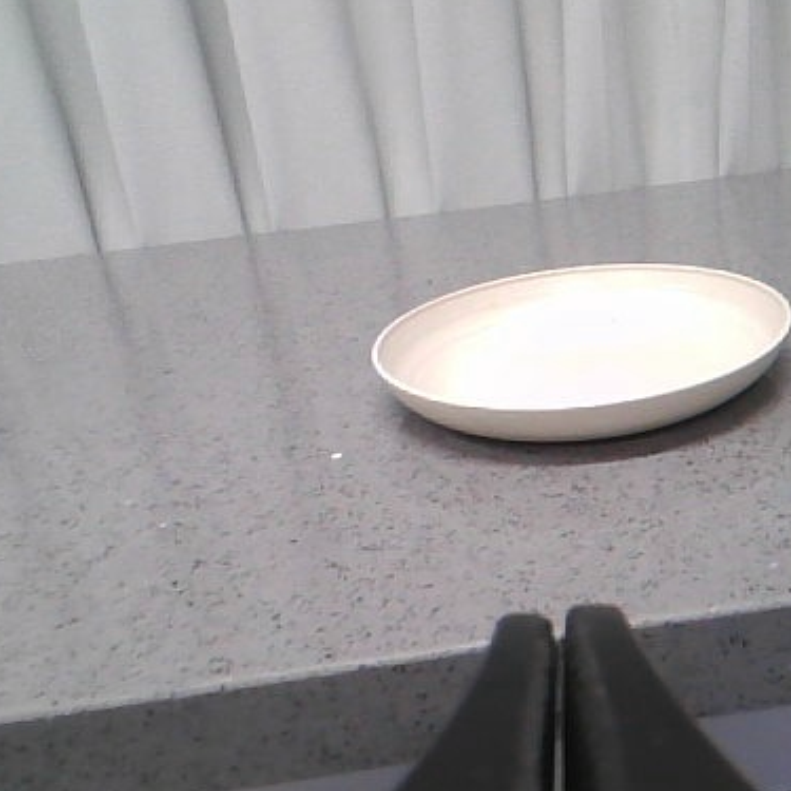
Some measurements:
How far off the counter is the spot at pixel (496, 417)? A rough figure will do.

around 22 millimetres

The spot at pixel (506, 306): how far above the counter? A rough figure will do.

around 20 millimetres

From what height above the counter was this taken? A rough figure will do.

around 187 millimetres

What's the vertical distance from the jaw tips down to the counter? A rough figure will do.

around 111 millimetres

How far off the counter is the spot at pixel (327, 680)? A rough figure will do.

around 0 millimetres

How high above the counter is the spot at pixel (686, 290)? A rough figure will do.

around 23 millimetres

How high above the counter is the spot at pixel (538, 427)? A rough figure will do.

around 16 millimetres

